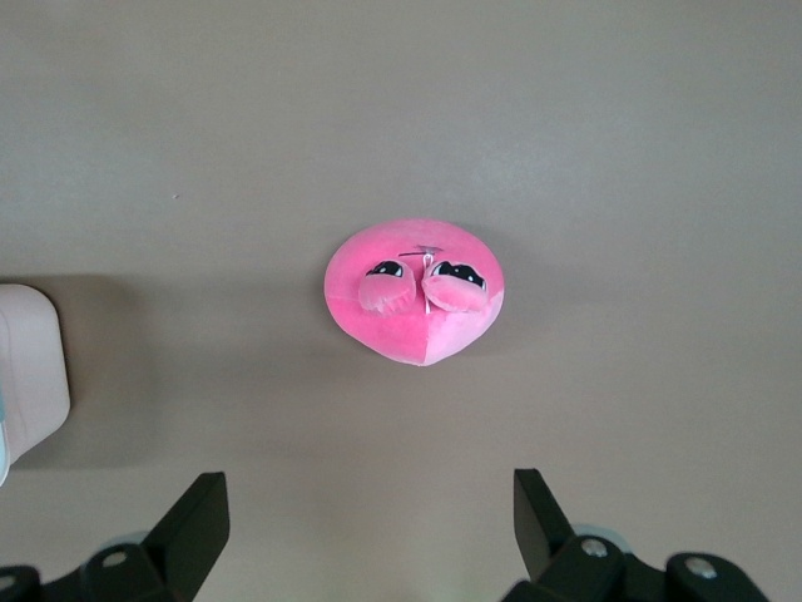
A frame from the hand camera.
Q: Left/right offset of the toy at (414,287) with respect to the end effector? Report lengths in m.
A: Right 0.022 m.
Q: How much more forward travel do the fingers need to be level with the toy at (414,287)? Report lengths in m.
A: 0.254 m.
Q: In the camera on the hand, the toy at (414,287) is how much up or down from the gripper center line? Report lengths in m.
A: Up 0.043 m.
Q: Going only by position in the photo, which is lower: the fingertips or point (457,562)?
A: Point (457,562).
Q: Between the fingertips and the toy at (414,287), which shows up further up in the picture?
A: The toy at (414,287).
